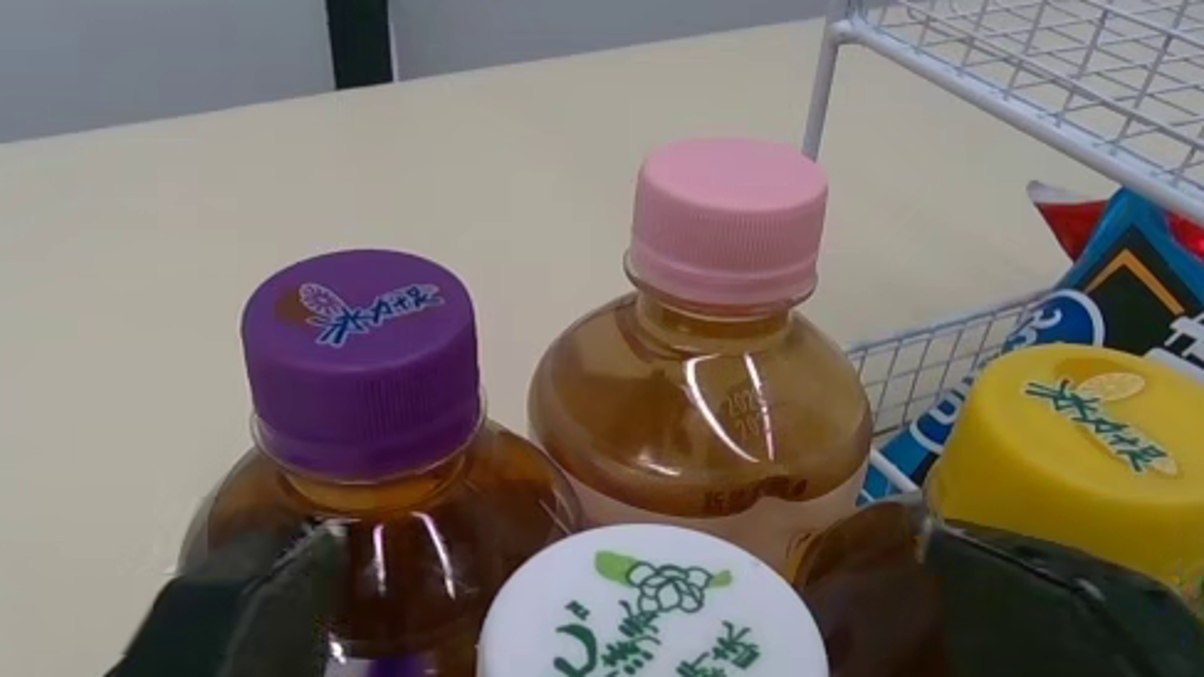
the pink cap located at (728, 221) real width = 0.028 meters
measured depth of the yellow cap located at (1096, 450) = 0.100 meters
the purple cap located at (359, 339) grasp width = 0.027 meters
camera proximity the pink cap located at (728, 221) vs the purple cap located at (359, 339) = the purple cap
